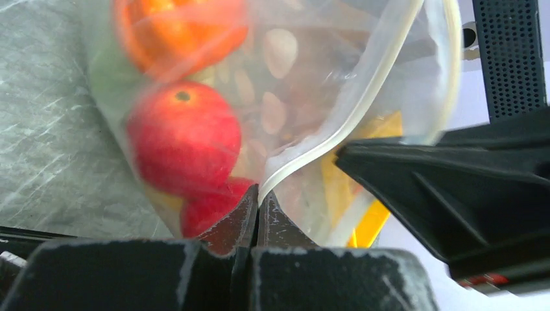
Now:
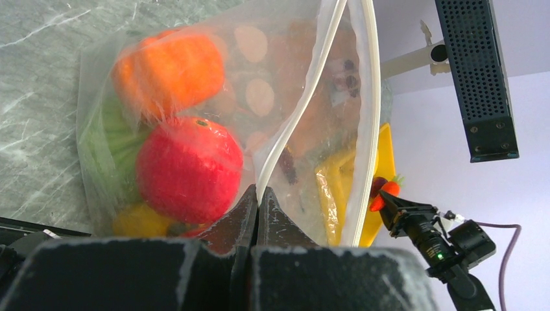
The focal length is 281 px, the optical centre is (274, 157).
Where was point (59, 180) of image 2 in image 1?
[39, 179]
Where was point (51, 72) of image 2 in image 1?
[24, 58]
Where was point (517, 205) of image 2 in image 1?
hidden
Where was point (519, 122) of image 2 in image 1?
hidden
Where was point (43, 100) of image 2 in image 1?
[16, 90]
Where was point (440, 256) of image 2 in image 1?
hidden
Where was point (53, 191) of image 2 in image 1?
[32, 192]
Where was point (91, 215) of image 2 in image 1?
[76, 216]
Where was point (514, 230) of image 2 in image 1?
hidden
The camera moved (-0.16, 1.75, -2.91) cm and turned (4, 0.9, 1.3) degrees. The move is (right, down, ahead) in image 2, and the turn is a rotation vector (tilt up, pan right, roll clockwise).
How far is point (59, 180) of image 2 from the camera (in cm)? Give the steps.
Same point in image 1: (39, 179)
Lens distortion: small
Corrected for the turn = (39, 179) rotated by (-4, -0.9, -1.3) degrees = (30, 205)
Shift in x = 30 - 59 = -29 px
Pixels from centre = 30 - 274 = -244 px
Depth = (focal length × move right - pixels from centre × move ahead) / shift = (281 × (-0.16) - (-244) × (-2.91)) / (-29) = (-44.96 - 710.04) / (-29) = -755 / (-29) = 26.0 cm
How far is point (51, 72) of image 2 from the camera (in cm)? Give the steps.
Same point in image 1: (24, 58)
Lens distortion: small
Corrected for the turn = (24, 58) rotated by (-4, -0.9, -1.3) degrees = (19, 84)
Shift in x = 19 - 51 = -32 px
Pixels from centre = 19 - 274 = -255 px
Depth = (focal length × move right - pixels from centre × move ahead) / shift = (281 × (-0.16) - (-255) × (-2.91)) / (-32) = (-44.96 - 742.05) / (-32) = -787.01 / (-32) = 24.6 cm
